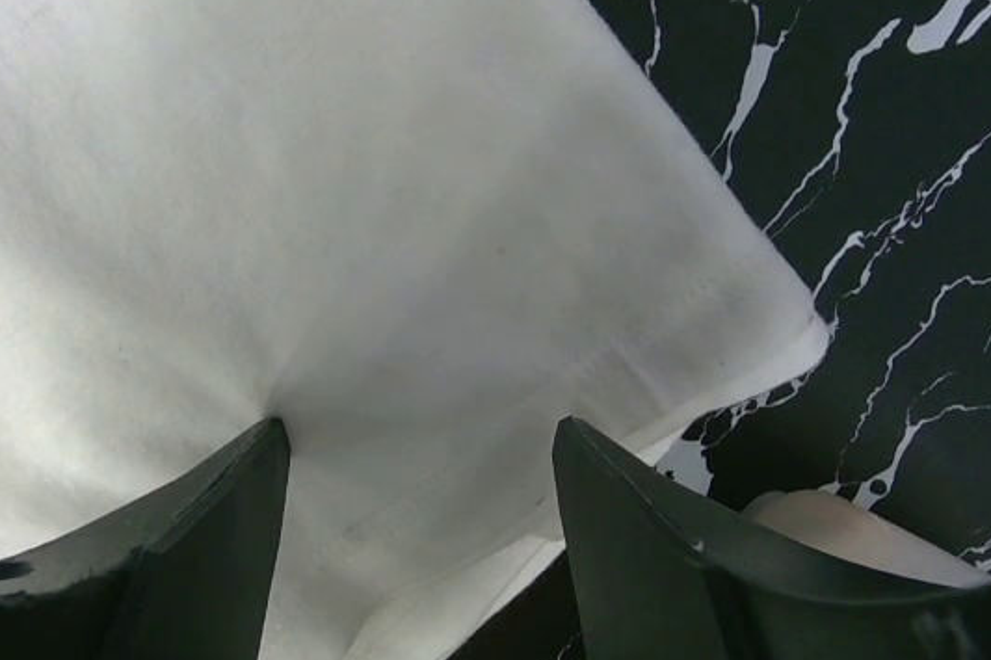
Operator: The distance from the gripper fingertips to the cream cloth at (190, 164) is what? [cm] Digits only.
Robot: 6.7
